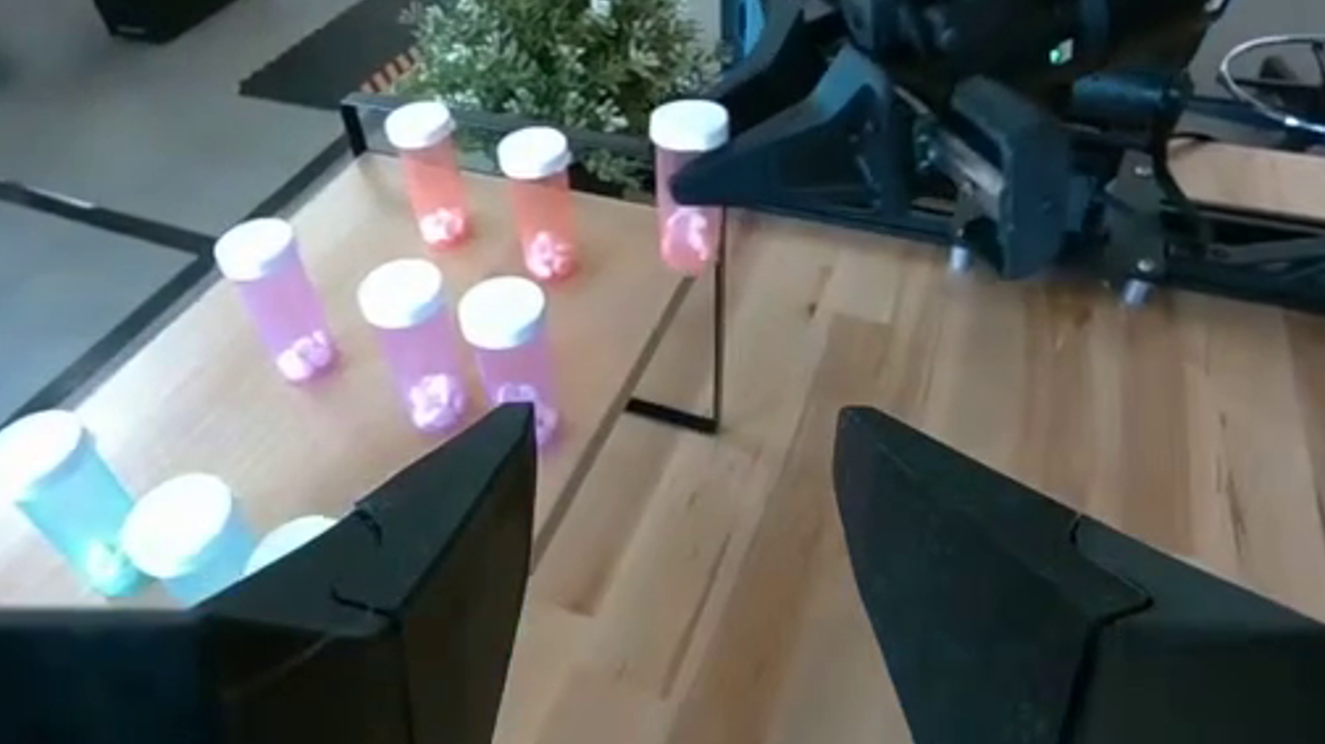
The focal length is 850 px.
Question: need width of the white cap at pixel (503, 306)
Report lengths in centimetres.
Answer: approximately 2.7 cm

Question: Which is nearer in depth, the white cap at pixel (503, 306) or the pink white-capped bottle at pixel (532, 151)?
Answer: the white cap

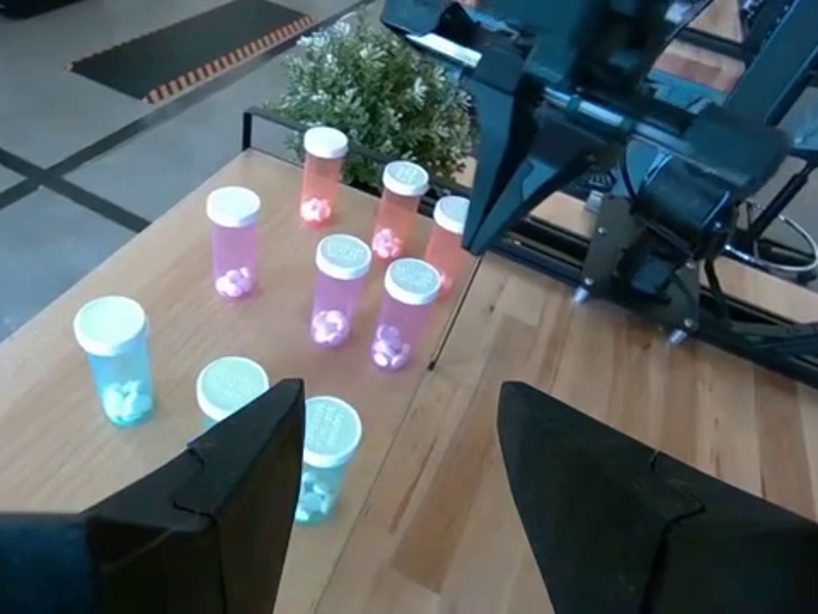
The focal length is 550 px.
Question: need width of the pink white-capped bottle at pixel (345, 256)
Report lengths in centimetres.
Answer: approximately 2.3 cm

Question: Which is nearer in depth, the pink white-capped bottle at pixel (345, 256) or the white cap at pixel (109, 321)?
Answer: the white cap

